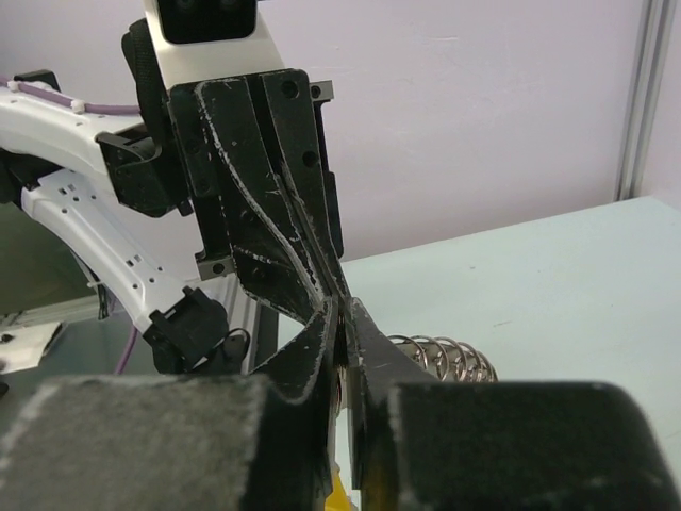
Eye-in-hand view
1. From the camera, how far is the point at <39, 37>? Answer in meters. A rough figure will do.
0.59 m
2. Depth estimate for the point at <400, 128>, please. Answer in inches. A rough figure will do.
28 in
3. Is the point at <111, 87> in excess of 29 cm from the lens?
yes
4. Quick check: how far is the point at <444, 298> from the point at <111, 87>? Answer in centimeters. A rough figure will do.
61 cm
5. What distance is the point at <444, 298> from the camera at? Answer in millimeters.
634 mm
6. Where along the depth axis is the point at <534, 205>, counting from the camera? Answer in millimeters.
817 mm
